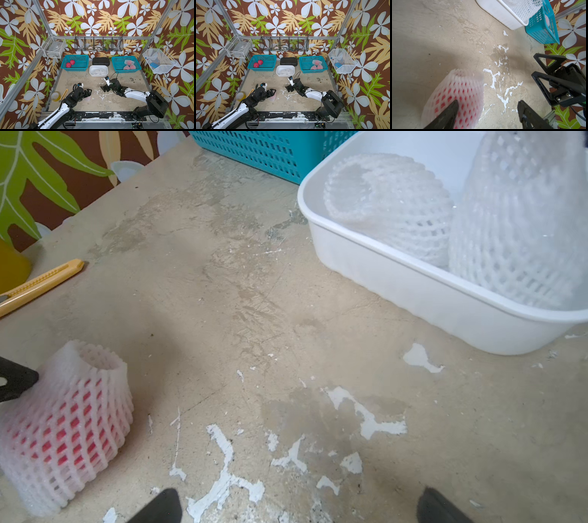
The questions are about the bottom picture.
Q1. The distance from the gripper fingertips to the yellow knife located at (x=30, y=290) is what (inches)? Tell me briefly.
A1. About 17.4 inches straight-line.

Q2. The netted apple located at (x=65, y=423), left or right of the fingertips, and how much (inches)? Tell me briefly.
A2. Looks like 6.4 inches left.

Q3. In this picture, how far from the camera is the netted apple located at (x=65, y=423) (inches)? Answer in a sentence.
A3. Its depth is about 7.0 inches.

